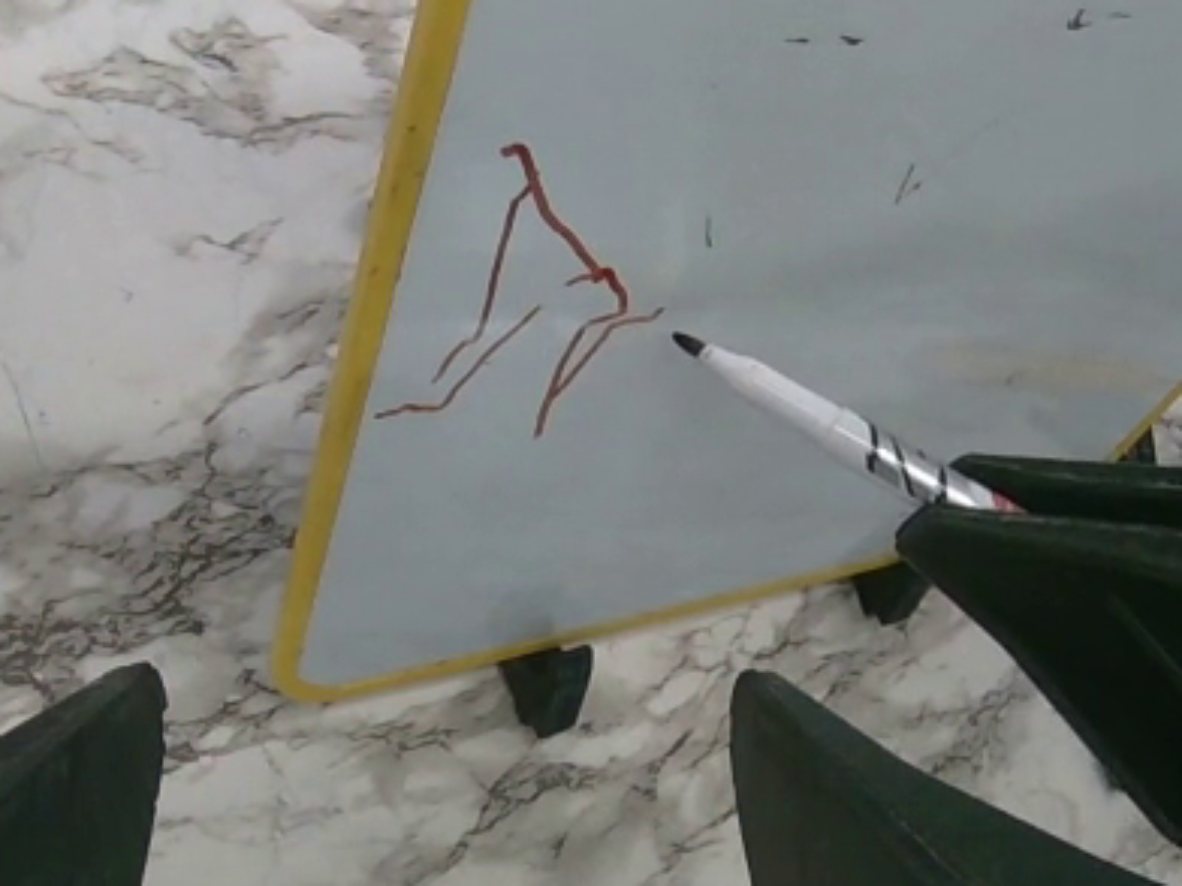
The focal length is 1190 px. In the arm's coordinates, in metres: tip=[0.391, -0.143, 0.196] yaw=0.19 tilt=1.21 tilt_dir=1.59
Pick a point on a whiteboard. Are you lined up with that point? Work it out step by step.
Whiteboard: pixel (975, 158)
Spot straight below the gripper: (188, 807)
Error right in the picture: about 0.115 m
Error up in the picture: about 0.118 m
Picture right, in the arm's axes = (cos(yaw), sin(yaw)) = (cos(0.19), sin(0.19)) = (0.982, 0.189)
Picture up, in the arm's axes = (-sin(yaw), cos(yaw)) = (-0.189, 0.982)
Move = error right * picture right + error up * picture up = 0.115 * (0.982, 0.189) + 0.118 * (-0.189, 0.982) = (0.091, 0.138) m
Goal = tip + move = (0.391, -0.143) + (0.091, 0.138) = (0.482, -0.005) m
Distance to move = sqrt(0.091^2 + 0.138^2) = 0.165 m
Lined up (within 0.02 m)? 0.165 >= 0.02, so no
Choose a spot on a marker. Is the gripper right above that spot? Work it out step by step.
Marker: pixel (854, 441)
Spot straight below the gripper: (188, 807)
Error right in the picture: about 0.092 m
Error up in the picture: about 0.060 m
Picture right, in the arm's axes = (cos(yaw), sin(yaw)) = (cos(0.19), sin(0.19)) = (0.982, 0.189)
Picture up, in the arm's axes = (-sin(yaw), cos(yaw)) = (-0.189, 0.982)
Move = error right * picture right + error up * picture up = 0.092 * (0.982, 0.189) + 0.060 * (-0.189, 0.982) = (0.079, 0.076) m
Goal = tip + move = (0.391, -0.143) + (0.079, 0.076) = (0.470, -0.067) m
Distance to move = sqrt(0.079^2 + 0.076^2) = 0.110 m
Lined up (within 0.02 m)? 0.110 >= 0.02, so no
